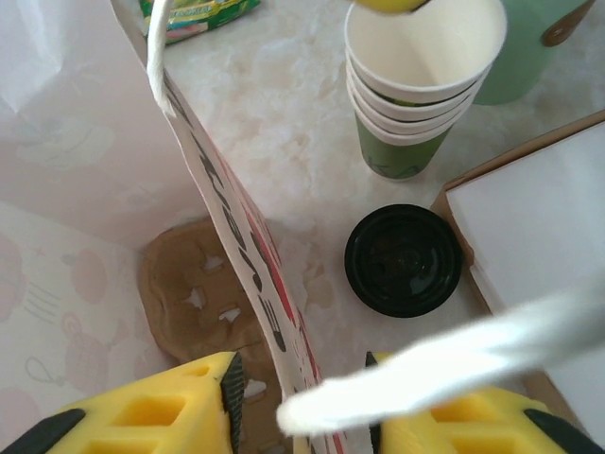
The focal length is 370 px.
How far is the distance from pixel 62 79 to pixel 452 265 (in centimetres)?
26.4

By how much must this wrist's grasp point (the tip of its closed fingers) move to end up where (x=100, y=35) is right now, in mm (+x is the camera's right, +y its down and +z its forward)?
(-70, -102, 33)

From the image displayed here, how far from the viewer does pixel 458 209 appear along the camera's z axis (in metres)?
0.290

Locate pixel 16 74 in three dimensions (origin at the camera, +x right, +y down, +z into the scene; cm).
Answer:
(-10.1, -5.6, 13.0)

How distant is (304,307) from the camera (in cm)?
33.0

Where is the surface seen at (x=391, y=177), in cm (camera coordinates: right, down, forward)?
(7.9, -4.7, 32.8)

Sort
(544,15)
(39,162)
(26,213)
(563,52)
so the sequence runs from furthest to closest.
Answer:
(563,52), (544,15), (26,213), (39,162)

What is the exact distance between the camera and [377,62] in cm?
21.4

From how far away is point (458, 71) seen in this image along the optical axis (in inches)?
8.10

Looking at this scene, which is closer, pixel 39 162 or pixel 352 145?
pixel 39 162

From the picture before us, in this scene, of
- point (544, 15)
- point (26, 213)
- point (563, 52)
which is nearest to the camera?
point (26, 213)

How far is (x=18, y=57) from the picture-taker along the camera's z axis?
0.127 meters

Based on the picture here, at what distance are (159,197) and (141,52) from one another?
12.9 cm

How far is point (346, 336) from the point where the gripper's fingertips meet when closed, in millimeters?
235

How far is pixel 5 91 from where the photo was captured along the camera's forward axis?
0.439 feet

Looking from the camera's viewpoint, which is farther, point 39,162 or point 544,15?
point 544,15

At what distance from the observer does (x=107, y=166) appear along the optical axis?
194 mm

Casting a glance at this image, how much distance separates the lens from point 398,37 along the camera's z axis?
0.216 m

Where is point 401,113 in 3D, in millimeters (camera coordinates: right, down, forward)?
(58, -70, 219)

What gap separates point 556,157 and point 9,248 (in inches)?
14.72

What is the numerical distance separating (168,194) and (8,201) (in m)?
0.087

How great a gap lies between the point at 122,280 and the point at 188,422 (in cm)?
24.8

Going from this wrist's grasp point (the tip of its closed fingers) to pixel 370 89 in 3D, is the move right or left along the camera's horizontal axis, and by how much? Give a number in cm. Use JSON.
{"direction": "right", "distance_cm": 3.9}

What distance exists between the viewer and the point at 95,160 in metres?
0.186

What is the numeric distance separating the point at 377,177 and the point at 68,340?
275mm

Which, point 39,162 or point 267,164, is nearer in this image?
point 39,162

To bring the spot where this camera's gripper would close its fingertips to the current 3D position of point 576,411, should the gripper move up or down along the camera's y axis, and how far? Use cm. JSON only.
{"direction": "down", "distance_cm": 8.2}
